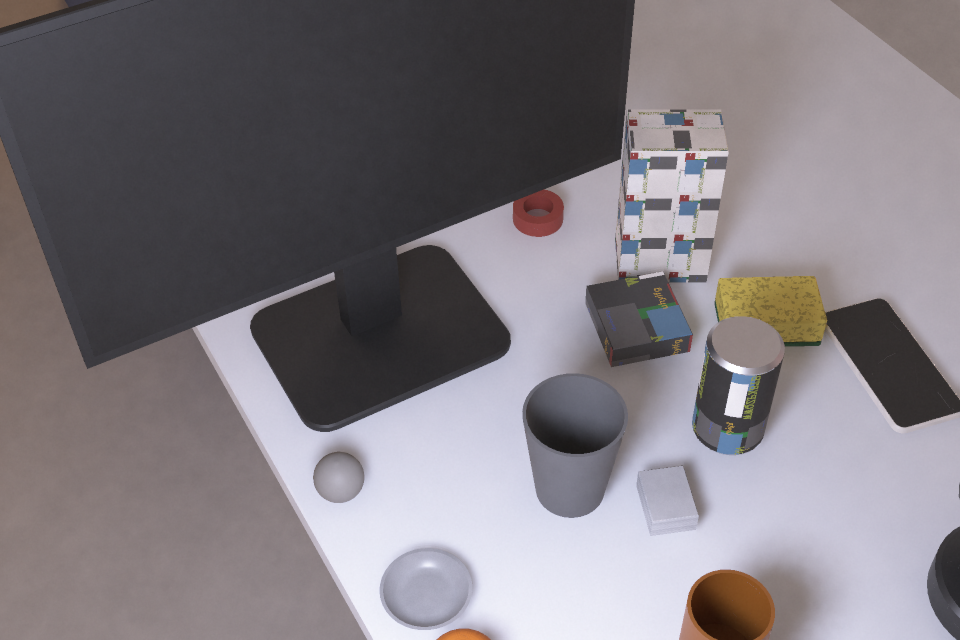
Work out how far the ball near column 338, row 477 is from the camera's viewpoint. Answer in cm.
111.2
Compare the depth of point column 244, row 203 and point column 495, row 220; which is closer to the camera?
point column 244, row 203
Which is more close to camera, the bowl near column 425, row 589 or point column 643, row 40?
bowl near column 425, row 589
For this image, determine the depth of the can near column 737, row 384. Answer in cm.
109.4
